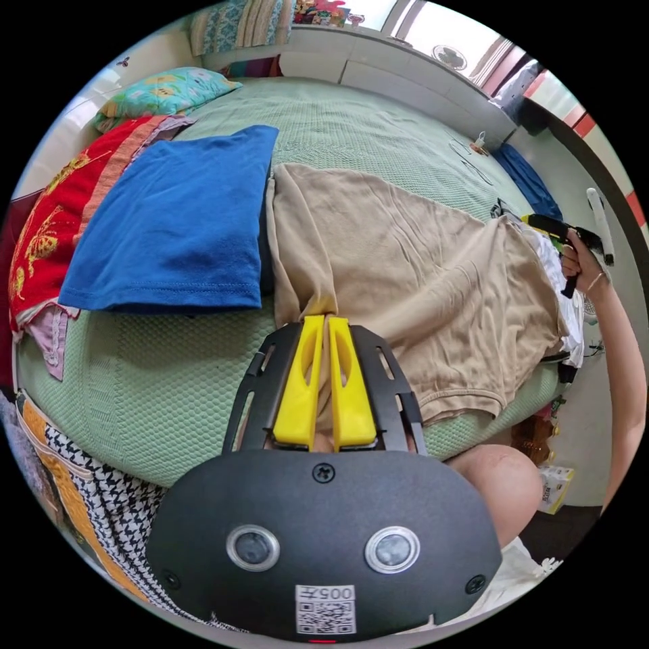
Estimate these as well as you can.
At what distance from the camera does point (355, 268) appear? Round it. 22 cm
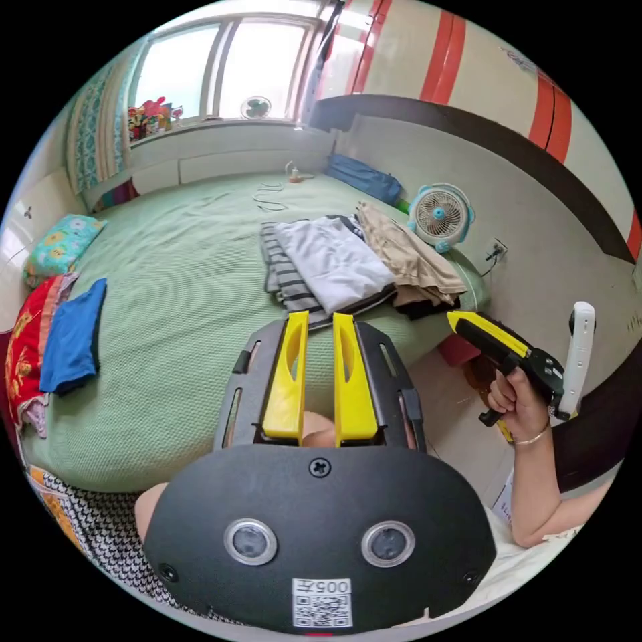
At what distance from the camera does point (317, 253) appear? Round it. 52 cm
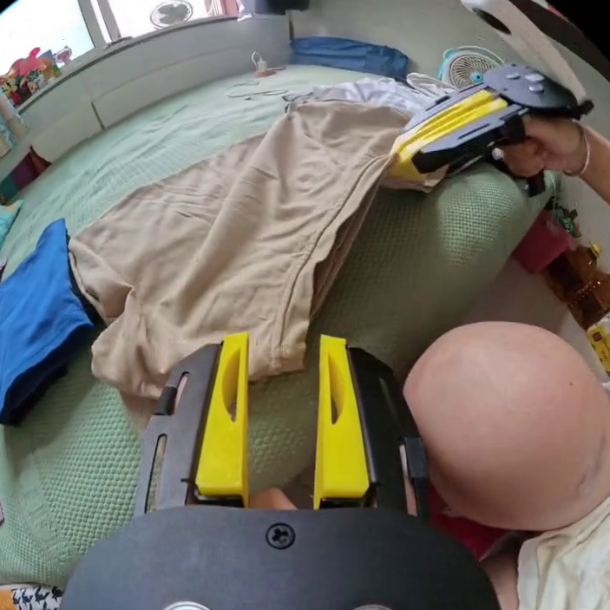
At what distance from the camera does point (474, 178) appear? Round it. 40 cm
